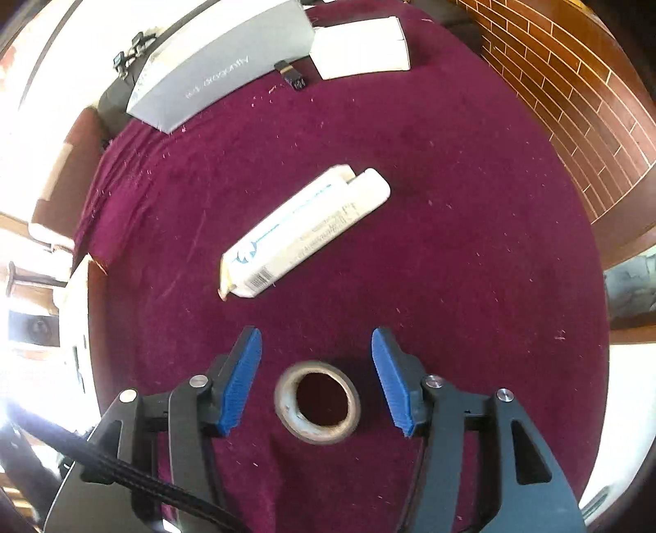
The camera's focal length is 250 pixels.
[request] Need to know if the point at (231, 155) is further from the camera than the point at (110, 265).
[reply] no
[request] For the point at (117, 176) and the point at (203, 356), how much farther from the camera is the first?
[reply] roughly 0.188m
[request] Where in the image do you see a white carton, and how far from the camera (in m)?
[reply] (302, 234), 0.162m
